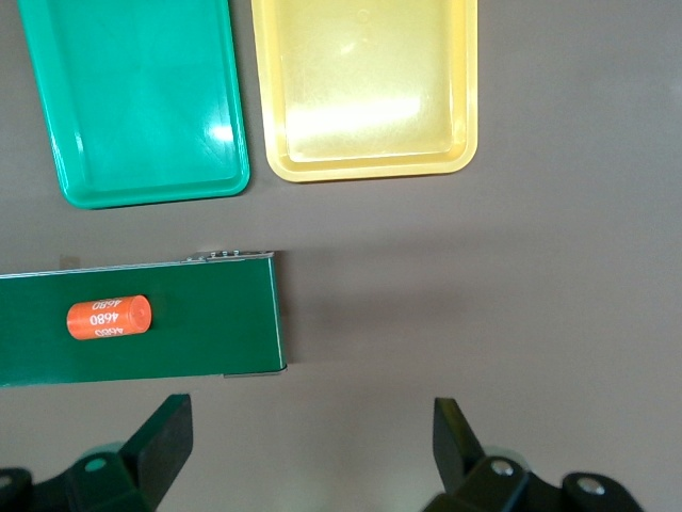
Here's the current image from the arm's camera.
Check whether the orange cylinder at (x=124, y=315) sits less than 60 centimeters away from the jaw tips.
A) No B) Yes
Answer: B
